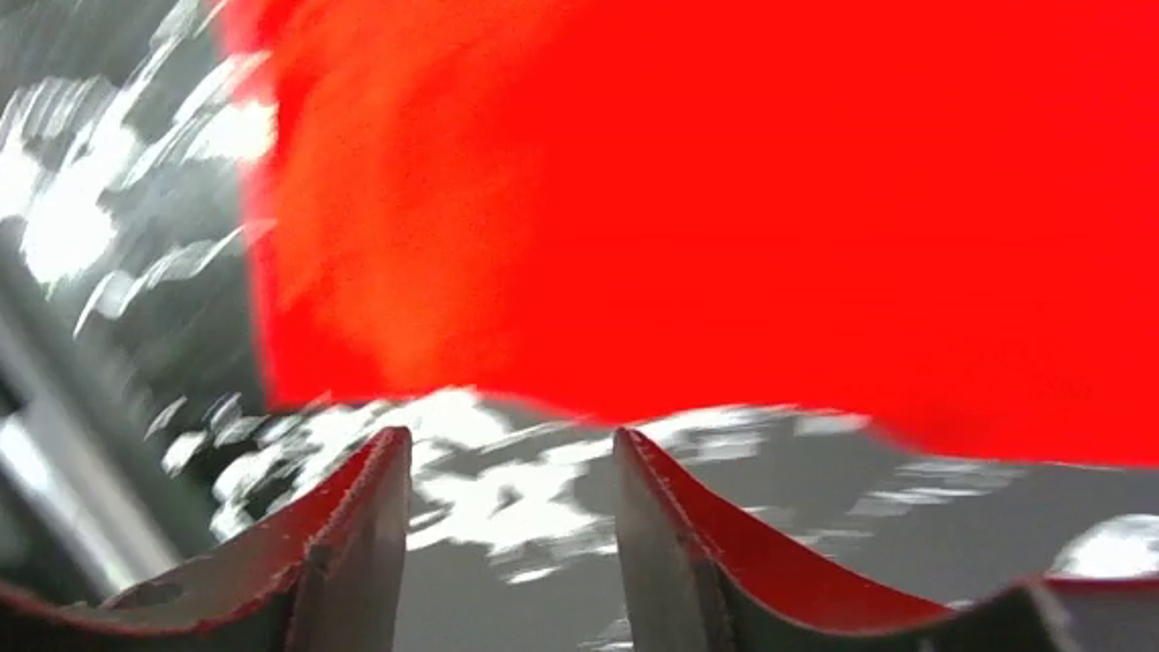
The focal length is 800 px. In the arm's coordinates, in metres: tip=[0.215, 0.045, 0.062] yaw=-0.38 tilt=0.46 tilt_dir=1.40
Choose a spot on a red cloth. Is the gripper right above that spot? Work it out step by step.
Red cloth: pixel (678, 126)
Going straight down, the gripper lands at: (533, 331)
Gap right in the image ≈ 0.033 m
Gap up in the image ≈ 0.050 m
Image right, in the arm's axes = (cos(yaw), sin(yaw)) = (cos(-0.38), sin(-0.38)) = (0.929, -0.371)
Image up, in the arm's axes = (-sin(yaw), cos(yaw)) = (0.371, 0.929)
Move = gap right × image right + gap up × image up = 0.033 × (0.929, -0.371) + 0.050 × (0.371, 0.929) = (0.049, 0.034) m
New position = tip + move = (0.215, 0.045) + (0.049, 0.034) = (0.264, 0.079) m
Distance to move = √(0.049² + 0.034²) = 0.060 m
Lined up (within 0.02 m)? 0.060 ≥ 0.02, so no
